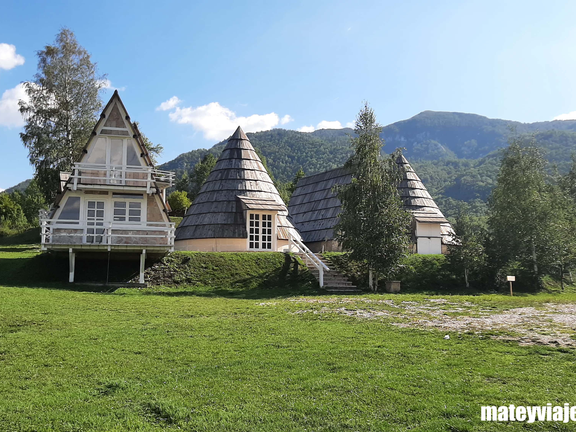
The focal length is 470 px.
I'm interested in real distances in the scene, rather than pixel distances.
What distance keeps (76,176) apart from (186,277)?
7343 mm

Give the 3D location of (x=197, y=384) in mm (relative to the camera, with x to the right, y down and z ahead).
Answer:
(-1560, 2888, 7990)

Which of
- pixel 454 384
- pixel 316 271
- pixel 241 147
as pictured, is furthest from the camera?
pixel 241 147

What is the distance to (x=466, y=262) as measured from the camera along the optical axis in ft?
90.7

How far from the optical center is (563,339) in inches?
432

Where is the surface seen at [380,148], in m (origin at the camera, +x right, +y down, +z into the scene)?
(5.00, -3.66, 25.95)

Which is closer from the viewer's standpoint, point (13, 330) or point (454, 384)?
point (454, 384)

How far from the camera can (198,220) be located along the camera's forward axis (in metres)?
29.8

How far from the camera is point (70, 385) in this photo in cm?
797

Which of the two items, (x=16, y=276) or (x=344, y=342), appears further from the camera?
(x=16, y=276)

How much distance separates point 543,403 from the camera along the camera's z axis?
22.5 feet

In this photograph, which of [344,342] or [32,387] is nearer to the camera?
[32,387]

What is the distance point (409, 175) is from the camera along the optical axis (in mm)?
38260

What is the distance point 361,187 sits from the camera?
25.4 metres

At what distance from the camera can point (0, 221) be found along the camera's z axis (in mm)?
53064

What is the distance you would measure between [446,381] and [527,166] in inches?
1130

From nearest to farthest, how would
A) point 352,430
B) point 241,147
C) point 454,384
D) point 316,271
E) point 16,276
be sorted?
point 352,430 → point 454,384 → point 16,276 → point 316,271 → point 241,147

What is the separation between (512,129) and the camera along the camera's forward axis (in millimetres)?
36844

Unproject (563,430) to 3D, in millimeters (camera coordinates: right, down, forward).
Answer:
(3466, 2708, 6144)

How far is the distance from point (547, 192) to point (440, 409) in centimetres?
3167

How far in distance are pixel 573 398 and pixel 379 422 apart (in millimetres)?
2932

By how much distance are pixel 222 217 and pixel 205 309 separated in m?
13.7

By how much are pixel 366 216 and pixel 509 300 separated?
7760 mm
